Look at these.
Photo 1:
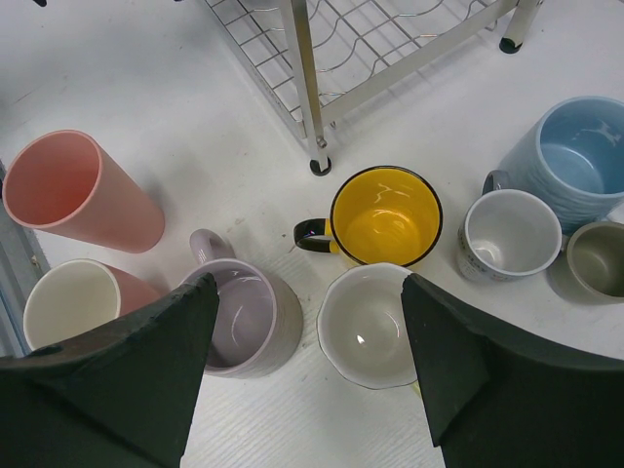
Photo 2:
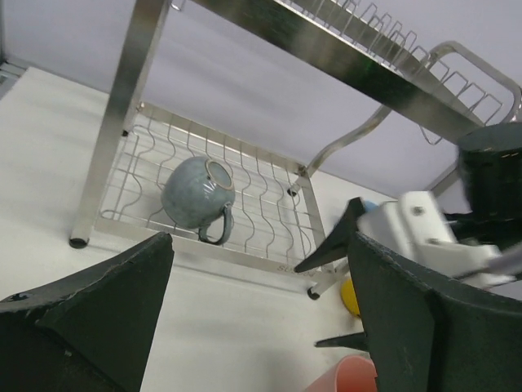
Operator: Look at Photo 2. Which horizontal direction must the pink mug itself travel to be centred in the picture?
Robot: left
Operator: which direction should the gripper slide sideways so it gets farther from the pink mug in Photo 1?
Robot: right
